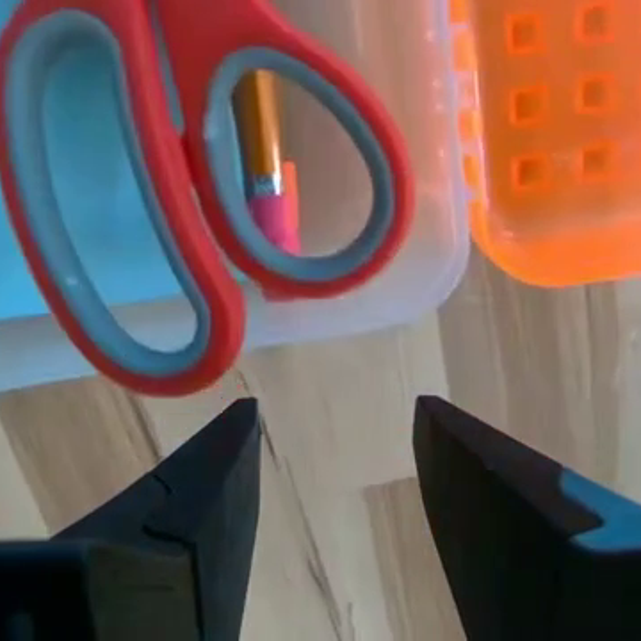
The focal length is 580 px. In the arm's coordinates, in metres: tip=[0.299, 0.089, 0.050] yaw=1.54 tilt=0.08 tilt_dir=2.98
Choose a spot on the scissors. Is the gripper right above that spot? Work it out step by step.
Scissors: pixel (227, 36)
Where the gripper would land: (327, 335)
Error right in the image ≈ -0.022 m
Error up in the image ≈ 0.067 m
Image right, in the arm's axes = (cos(yaw), sin(yaw)) = (cos(1.54), sin(1.54)) = (0.031, 1.000)
Image up, in the arm's axes = (-sin(yaw), cos(yaw)) = (-1.000, 0.031)
Move = error right × image right + error up × image up = -0.022 × (0.031, 1.000) + 0.067 × (-1.000, 0.031) = (-0.068, -0.020) m
Target = tip + move = (0.299, 0.089) + (-0.068, -0.020) = (0.231, 0.069) m
Distance to move = √((-0.068)² + (-0.020)²) = 0.071 m
Lined up (within 0.02 m)? 0.071 ≥ 0.02, so no
